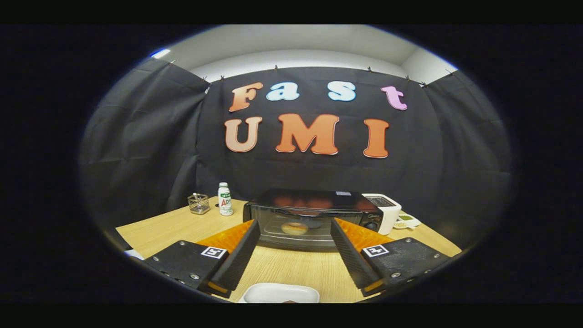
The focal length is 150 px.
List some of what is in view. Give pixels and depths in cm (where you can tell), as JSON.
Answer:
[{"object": "bagel-like food", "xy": [294, 228], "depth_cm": 36.9}, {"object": "wooden table", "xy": [173, 230]}, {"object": "toaster oven", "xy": [314, 217], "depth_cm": 33.7}]

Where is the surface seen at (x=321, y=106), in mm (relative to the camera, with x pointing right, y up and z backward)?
(157, 434, -802)

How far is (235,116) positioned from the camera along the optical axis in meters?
0.914

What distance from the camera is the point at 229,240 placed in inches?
3.79

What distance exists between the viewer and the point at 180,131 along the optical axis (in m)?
0.838

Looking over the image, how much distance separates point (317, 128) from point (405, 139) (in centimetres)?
56.9

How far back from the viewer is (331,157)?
83.4cm

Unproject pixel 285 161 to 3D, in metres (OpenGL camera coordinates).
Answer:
(-0.060, 0.062, -0.887)

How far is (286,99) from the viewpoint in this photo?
83.4cm

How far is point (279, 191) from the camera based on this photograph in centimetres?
55.4

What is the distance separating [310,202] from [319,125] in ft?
1.892

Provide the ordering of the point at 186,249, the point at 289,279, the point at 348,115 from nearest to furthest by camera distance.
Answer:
the point at 186,249
the point at 289,279
the point at 348,115

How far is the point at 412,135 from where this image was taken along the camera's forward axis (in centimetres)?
71.2

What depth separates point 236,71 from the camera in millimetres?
923

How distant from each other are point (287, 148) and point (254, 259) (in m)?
0.698

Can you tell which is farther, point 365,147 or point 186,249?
point 365,147

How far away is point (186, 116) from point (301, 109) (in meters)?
0.883

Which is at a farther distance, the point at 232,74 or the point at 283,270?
the point at 232,74
